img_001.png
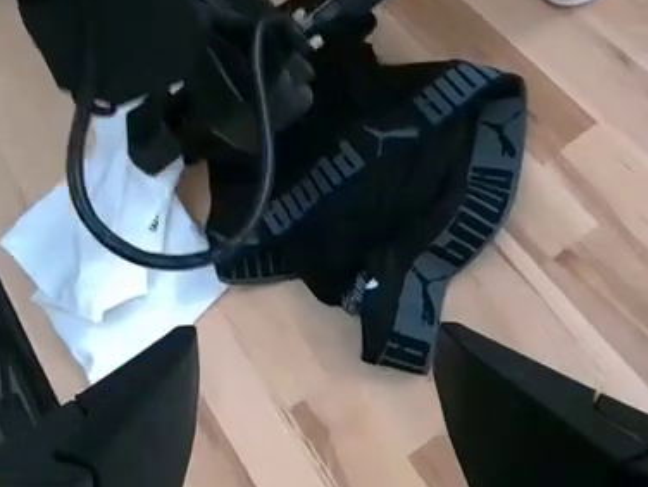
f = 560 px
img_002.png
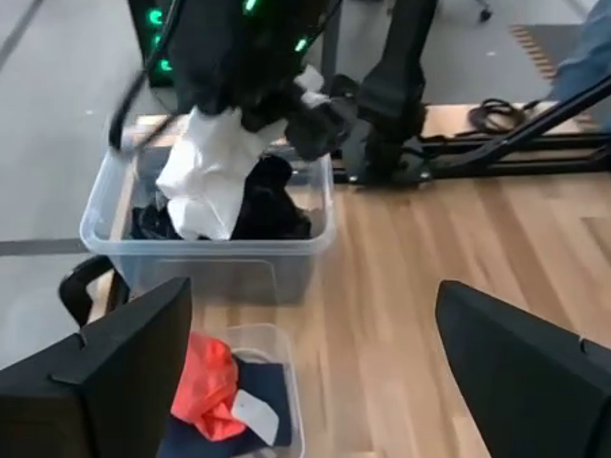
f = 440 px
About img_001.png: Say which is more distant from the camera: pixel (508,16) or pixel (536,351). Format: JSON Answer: {"value": "pixel (508,16)"}
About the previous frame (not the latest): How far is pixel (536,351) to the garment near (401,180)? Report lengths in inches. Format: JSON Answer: {"value_in": 5.0}
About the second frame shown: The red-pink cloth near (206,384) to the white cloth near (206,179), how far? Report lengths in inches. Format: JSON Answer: {"value_in": 7.5}
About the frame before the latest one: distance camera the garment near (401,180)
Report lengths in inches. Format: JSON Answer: {"value_in": 13.5}
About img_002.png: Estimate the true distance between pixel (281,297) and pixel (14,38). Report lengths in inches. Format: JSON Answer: {"value_in": 118.6}
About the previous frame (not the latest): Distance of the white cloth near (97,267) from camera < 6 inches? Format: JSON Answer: {"value": false}
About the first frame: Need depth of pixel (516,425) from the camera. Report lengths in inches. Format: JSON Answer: {"value_in": 3.1}
